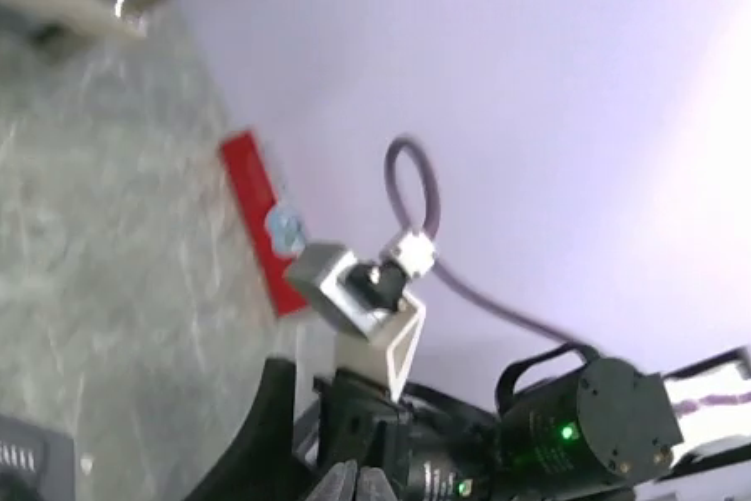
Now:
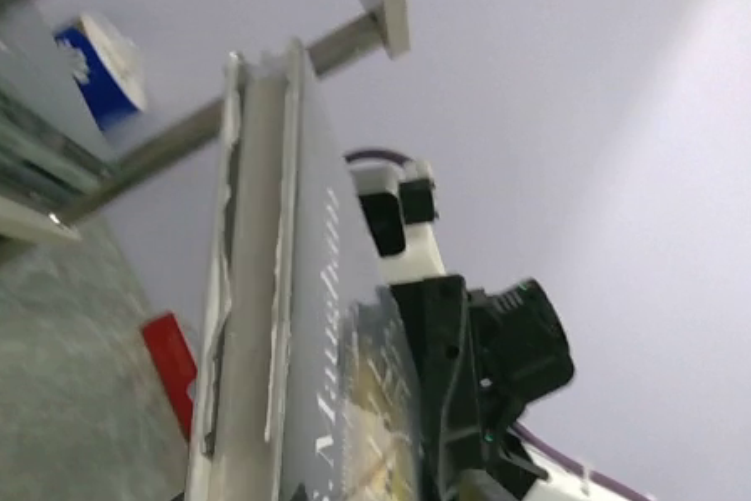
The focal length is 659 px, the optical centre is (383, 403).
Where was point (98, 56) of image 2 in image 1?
out of view
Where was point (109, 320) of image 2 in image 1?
[183, 135]
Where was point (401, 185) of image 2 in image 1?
moved
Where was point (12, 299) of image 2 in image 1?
[77, 102]
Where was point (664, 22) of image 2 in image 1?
out of view
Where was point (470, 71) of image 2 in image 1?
out of view
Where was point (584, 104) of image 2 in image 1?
out of view
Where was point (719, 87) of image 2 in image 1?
out of view
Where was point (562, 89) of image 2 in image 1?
out of view
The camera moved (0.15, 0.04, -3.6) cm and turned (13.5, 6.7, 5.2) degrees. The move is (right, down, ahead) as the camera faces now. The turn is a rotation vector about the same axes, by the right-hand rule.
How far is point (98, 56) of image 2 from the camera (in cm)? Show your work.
In image 1: out of view, so can't triangulate
Estimated depth ≈ 66.2 cm
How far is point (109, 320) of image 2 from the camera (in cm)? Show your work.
In image 1: (183, 135)
Lens distortion: small
With the camera's turn undone = (183, 135) rotated by (-13.5, -6.7, -5.2) degrees = (94, 317)
Parallax in x = 94 - 109 = -15 px
Pixels from centre = 94 - 383 = -289 px
Depth = (focal length * move right - pixels from centre * move ahead) / parallax = (659 * 0.15 - (-289) * (-3.6)) / (-15) = (98.85 - 1040.4) / (-15) = -941.55 / (-15) = 62.8 cm
